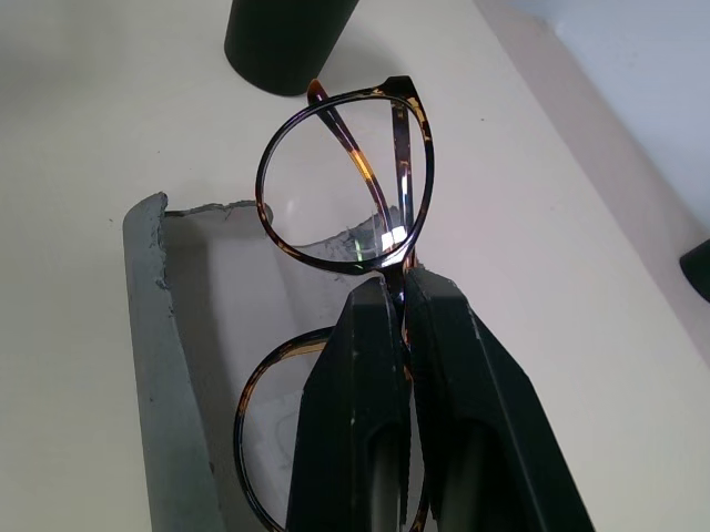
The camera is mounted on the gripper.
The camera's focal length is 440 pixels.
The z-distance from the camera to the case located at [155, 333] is 131 millimetres.
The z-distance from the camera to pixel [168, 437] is 118 millimetres.
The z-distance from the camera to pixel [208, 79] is 253 millimetres.
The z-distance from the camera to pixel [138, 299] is 136 millimetres.
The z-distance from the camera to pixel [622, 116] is 590 millimetres.
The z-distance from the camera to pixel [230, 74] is 264 millimetres.
